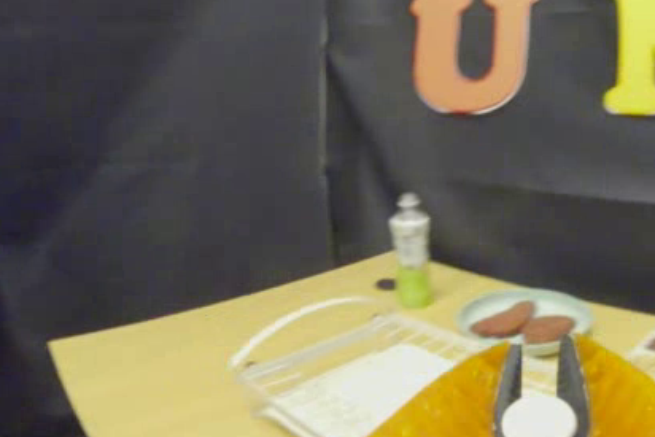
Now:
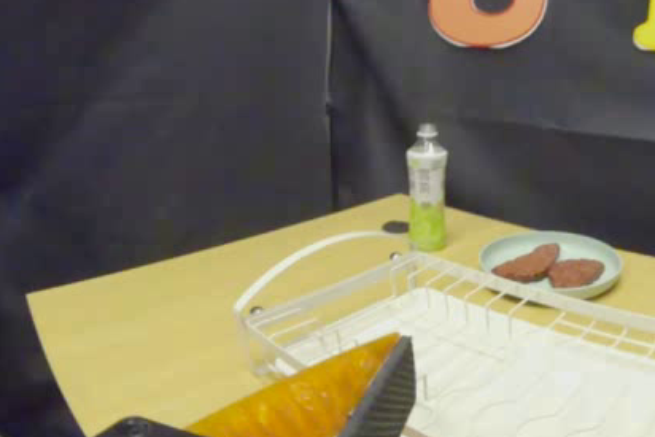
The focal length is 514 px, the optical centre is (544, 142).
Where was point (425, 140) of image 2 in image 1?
[406, 209]
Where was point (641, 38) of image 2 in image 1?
[611, 102]
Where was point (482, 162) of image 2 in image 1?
[467, 223]
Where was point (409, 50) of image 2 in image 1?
[397, 114]
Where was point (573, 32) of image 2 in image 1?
[549, 96]
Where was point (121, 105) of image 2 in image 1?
[128, 166]
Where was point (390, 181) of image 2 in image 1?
[384, 240]
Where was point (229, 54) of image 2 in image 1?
[228, 118]
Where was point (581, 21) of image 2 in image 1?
[556, 85]
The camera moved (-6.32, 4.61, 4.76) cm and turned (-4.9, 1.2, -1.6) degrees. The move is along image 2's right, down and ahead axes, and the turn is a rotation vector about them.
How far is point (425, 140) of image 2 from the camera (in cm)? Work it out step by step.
Same point in image 1: (406, 209)
Lens distortion: too large to triangulate
Estimated depth ≈ 73.9 cm
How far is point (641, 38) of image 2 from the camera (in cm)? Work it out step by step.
Same point in image 1: (611, 102)
Lens distortion: too large to triangulate
Estimated depth ≈ 87.7 cm
